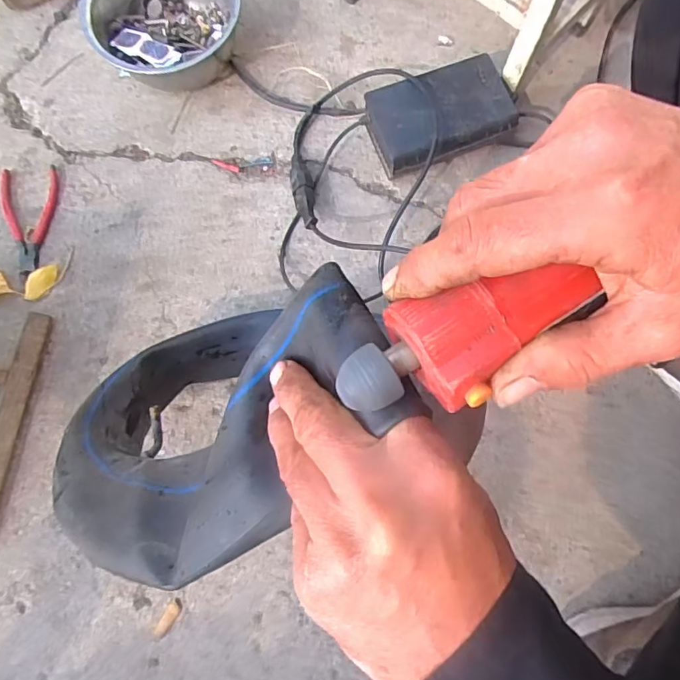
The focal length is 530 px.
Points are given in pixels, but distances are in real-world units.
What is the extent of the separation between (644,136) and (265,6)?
699mm

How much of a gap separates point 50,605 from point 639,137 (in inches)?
24.82

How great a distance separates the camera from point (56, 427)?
1.923 ft

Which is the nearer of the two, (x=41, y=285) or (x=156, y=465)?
(x=156, y=465)

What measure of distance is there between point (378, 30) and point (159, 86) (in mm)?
300

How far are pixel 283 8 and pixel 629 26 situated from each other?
49.3 centimetres

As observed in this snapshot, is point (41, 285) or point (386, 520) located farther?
point (41, 285)

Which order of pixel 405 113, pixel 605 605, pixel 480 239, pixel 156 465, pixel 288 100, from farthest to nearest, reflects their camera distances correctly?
1. pixel 288 100
2. pixel 405 113
3. pixel 605 605
4. pixel 156 465
5. pixel 480 239

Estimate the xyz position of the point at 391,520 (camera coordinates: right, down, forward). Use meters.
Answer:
(0.017, 0.058, 0.176)

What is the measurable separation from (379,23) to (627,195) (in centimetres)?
67.3

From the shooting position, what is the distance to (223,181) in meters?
0.64

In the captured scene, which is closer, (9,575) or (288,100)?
(9,575)

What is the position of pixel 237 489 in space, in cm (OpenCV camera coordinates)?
(-4.7, 6.9, 25.6)

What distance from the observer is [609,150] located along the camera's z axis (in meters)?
0.15

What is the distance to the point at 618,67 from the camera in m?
0.68

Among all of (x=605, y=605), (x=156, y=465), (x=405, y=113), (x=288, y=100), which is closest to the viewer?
(x=156, y=465)

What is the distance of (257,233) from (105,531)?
385 millimetres

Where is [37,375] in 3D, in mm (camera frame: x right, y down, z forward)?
(-325, 36, 593)

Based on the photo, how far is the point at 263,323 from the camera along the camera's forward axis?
566 mm

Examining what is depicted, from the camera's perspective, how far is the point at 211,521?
265 mm

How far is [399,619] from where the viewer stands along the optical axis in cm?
18.3

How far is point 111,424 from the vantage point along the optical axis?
18.34 inches

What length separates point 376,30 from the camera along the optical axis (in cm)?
68.6
